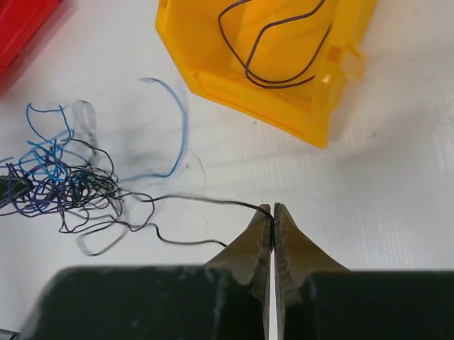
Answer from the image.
The gap from the gripper tips to the red tray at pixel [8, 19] is around 14.2 in.
The gripper's remaining advance to be level with the yellow bin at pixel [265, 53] is 5.8 in.
